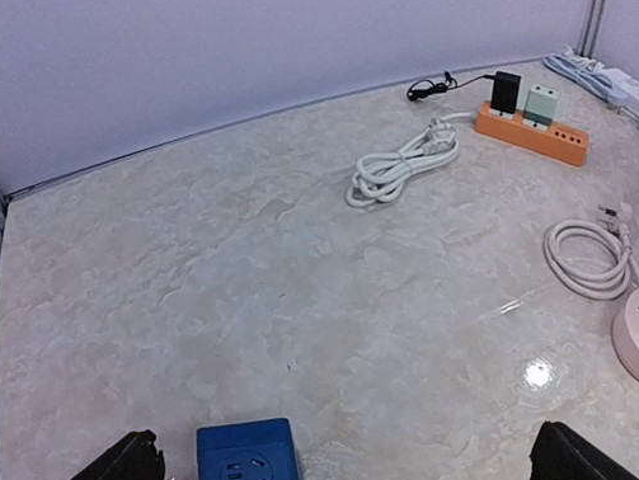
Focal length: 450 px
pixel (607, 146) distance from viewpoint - 55.9 centimetres
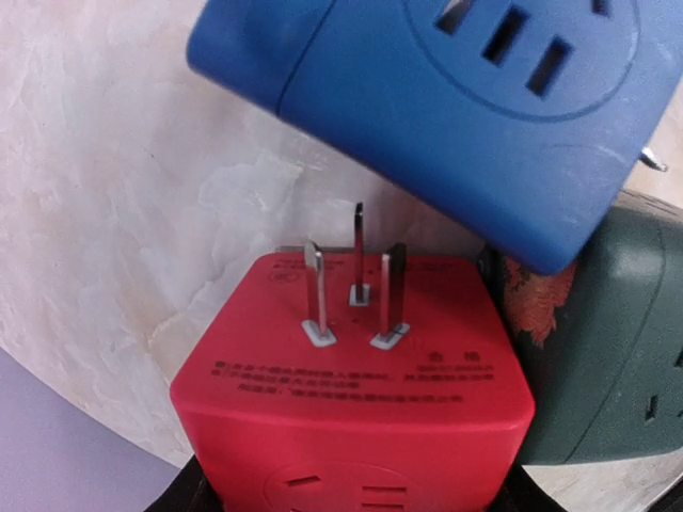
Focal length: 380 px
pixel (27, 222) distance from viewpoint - 12.5 centimetres
